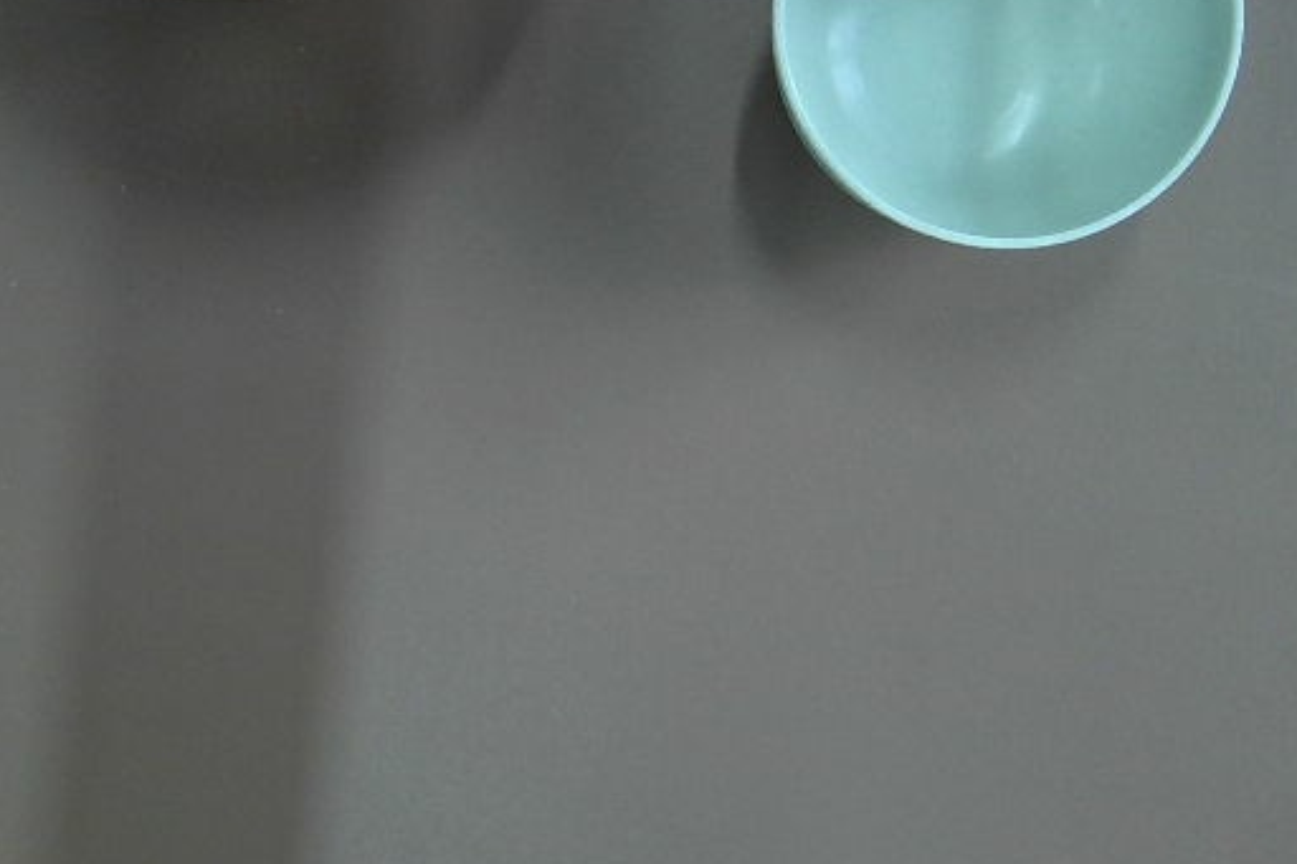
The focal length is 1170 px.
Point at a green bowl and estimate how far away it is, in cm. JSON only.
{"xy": [1006, 13], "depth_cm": 38.7}
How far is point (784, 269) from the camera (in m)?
0.397
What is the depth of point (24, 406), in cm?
39.6
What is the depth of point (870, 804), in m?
0.398
